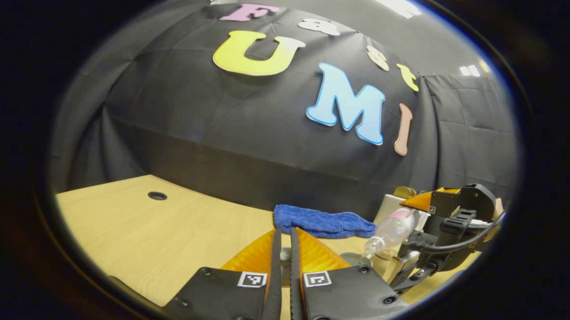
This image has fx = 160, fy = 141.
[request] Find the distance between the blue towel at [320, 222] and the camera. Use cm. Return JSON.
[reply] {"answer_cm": 42.7}
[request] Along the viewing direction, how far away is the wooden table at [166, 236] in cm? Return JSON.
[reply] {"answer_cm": 18.1}
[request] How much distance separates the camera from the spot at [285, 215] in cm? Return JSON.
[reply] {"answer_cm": 43.2}
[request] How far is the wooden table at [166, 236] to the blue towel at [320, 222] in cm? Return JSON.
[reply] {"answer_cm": 40.3}
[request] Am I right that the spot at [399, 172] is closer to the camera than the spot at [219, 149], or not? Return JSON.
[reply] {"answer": false}
